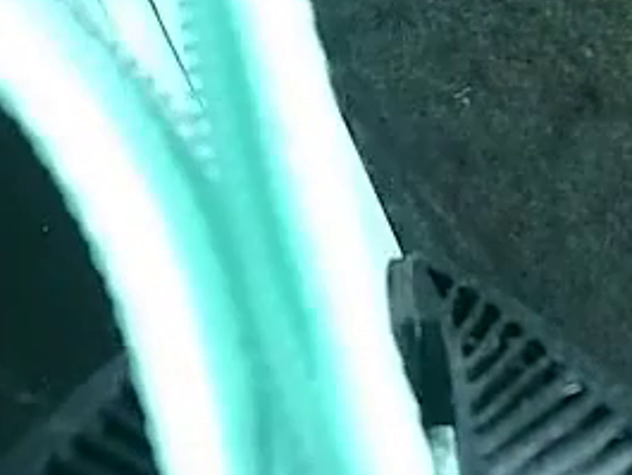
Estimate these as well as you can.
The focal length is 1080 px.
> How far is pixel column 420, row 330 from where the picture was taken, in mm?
111 millimetres
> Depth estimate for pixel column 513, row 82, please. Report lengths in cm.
28.1 centimetres
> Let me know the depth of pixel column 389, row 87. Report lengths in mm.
275 millimetres
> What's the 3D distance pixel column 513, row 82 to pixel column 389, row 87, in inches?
1.3 inches
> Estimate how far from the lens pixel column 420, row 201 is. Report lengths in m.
0.278 metres
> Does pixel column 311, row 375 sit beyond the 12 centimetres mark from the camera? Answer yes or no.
no
